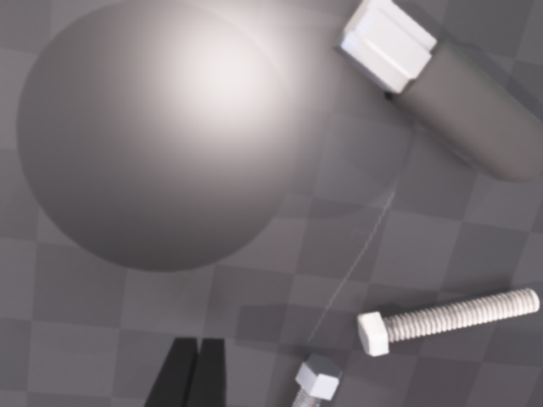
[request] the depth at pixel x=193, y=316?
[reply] 10.4 centimetres
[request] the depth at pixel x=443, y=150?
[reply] 10.1 centimetres
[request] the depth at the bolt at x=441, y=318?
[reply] 10.6 centimetres
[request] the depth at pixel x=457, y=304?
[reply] 10.9 centimetres
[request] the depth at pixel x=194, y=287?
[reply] 10.2 centimetres
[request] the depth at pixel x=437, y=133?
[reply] 9.1 centimetres
